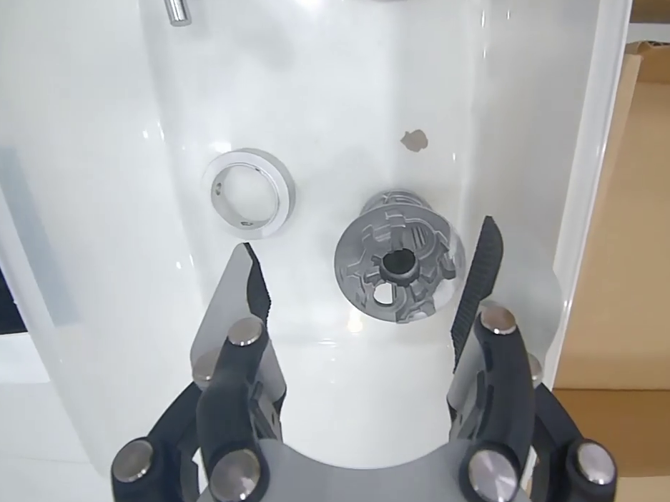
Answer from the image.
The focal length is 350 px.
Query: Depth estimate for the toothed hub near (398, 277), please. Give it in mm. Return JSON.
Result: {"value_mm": 157}
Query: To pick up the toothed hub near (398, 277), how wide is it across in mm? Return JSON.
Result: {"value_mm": 59}
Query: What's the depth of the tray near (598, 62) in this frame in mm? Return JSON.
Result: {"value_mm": 94}
